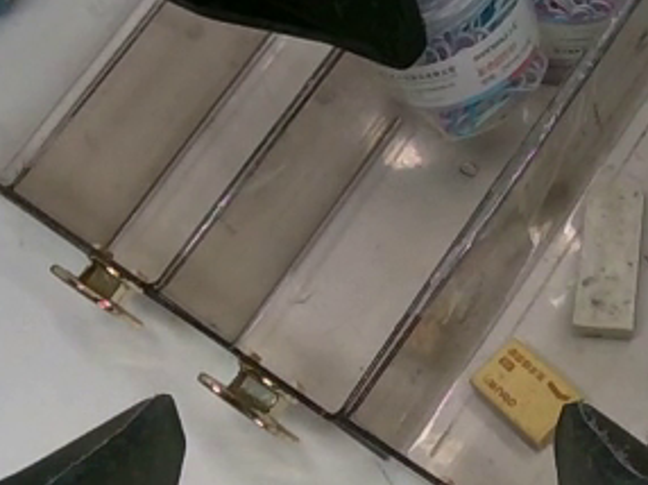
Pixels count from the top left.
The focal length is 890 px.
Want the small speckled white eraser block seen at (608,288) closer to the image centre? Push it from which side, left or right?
Right.
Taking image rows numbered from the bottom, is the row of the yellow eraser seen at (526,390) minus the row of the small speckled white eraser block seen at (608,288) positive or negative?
Negative.
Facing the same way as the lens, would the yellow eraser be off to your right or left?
Right.
